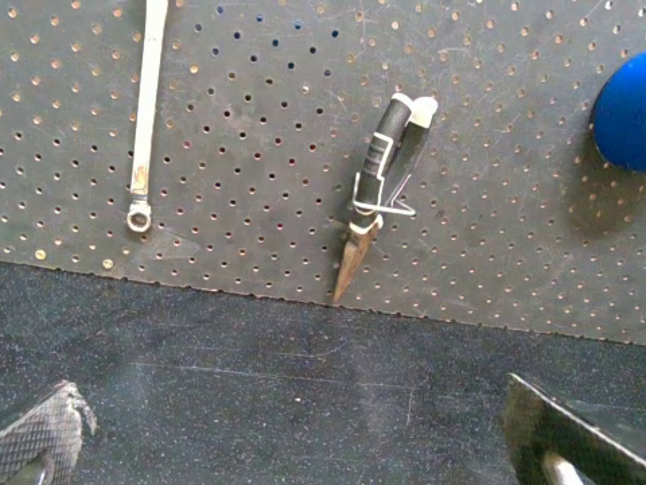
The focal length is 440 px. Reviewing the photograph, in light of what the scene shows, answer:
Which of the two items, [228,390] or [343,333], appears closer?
[228,390]

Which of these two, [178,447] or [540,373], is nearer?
[178,447]

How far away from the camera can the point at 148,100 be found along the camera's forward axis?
296mm

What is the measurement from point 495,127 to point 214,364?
27.0 centimetres

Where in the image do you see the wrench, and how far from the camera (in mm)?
(146,109), 299 mm

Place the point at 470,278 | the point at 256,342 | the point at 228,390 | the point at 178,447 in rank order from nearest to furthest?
the point at 178,447 → the point at 228,390 → the point at 256,342 → the point at 470,278

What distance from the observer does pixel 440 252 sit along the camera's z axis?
1.223ft

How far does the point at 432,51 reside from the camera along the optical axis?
1.029ft

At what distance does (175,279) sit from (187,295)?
0.018 metres

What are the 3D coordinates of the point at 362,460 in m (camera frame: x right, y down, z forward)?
(0.024, 0.132, 0.268)

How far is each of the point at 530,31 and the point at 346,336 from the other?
260mm

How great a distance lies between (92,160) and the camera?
0.311 m

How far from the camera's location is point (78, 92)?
29.1 cm

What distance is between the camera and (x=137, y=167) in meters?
0.312

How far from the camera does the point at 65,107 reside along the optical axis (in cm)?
29.4

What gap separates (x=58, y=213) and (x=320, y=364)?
235mm

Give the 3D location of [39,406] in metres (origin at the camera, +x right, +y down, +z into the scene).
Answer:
(-0.056, 0.032, 0.080)

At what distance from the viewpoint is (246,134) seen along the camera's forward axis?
0.320 m
